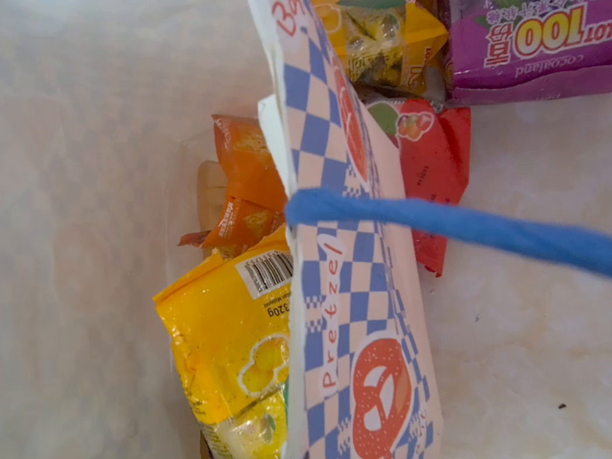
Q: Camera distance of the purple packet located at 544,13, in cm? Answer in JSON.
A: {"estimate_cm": 31.0}
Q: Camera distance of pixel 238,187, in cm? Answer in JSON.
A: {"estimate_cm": 25.7}
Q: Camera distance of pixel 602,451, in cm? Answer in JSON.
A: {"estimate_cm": 27.8}
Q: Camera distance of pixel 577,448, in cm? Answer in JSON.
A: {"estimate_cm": 28.2}
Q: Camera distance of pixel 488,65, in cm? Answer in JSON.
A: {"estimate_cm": 31.6}
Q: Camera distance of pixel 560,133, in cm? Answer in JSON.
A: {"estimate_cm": 35.0}
